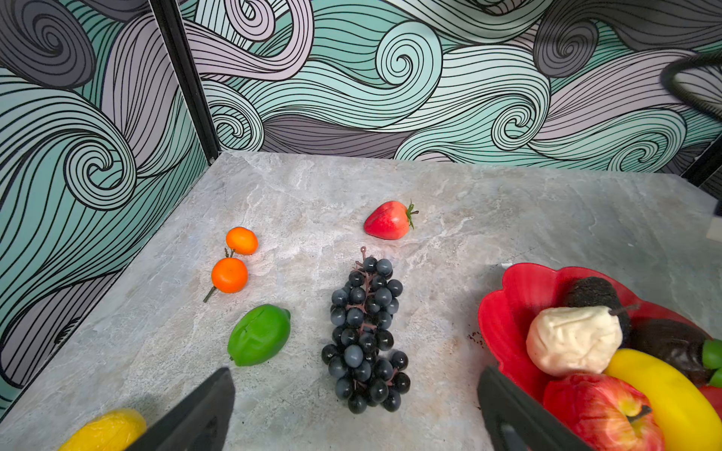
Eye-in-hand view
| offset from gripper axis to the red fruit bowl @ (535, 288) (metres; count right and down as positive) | [0.22, 0.12] |
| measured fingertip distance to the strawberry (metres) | 0.31 |
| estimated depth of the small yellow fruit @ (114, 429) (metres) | 0.19 |
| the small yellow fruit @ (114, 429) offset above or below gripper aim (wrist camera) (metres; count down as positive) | 0.13 |
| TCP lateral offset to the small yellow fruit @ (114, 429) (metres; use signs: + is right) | -0.19 |
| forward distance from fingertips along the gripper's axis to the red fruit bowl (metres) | 0.19 |
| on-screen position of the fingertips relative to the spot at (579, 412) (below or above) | above |
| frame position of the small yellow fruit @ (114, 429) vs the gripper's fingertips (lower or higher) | lower |
